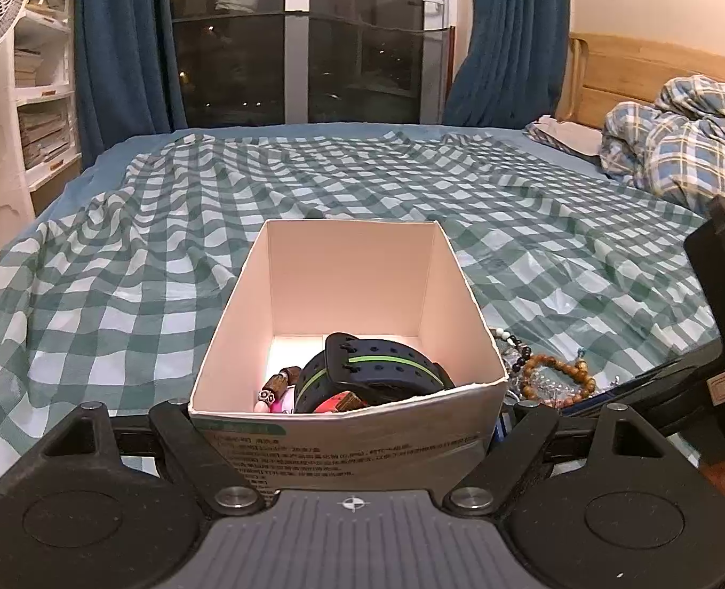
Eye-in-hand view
Tell me whether the surface at 153,391 is closer to the camera than the surface at 491,21. True or false?
Answer:
true
Can you tell if the surface at 170,311 is closer to the camera than the surface at 77,257? True or false?
Answer:
true
Identify the one closer to the camera: the surface at 500,286 or the surface at 518,393.
Answer:
It looks like the surface at 518,393 is nearer.
What's the straight distance from the surface at 518,393 over to the surface at 153,391, in centimeters? A rough figure will do.
Answer:
That's roughly 28 cm.
Judging from the image, how far is the surface at 250,446 from the surface at 500,286, in centimeters? A rough figure will do.
Answer:
Straight line: 37 cm.
